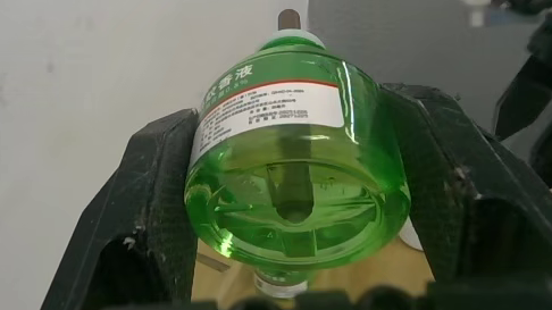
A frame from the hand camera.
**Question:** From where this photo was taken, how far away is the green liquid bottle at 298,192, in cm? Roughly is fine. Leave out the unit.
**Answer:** 8

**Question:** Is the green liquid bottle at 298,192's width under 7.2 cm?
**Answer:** yes

